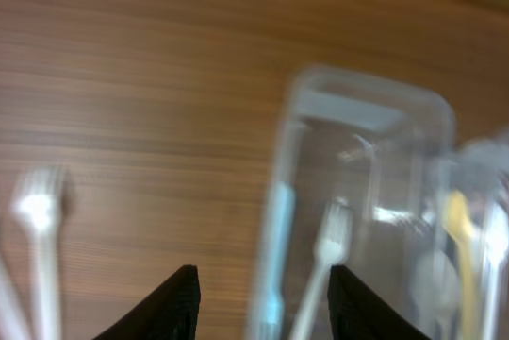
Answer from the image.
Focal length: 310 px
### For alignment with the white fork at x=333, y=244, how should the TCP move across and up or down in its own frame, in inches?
Right: 2.7 inches and down: 5.3 inches

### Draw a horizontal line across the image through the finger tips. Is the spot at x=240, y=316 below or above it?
Below

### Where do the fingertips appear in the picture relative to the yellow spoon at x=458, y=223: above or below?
Below

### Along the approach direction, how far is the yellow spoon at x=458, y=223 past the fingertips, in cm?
20.8 centimetres

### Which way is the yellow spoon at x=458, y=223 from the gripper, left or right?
Right

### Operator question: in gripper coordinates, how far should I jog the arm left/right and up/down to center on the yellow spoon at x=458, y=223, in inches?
Right: 8.4 inches and down: 5.1 inches

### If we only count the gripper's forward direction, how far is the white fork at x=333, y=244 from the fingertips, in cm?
18.1 centimetres

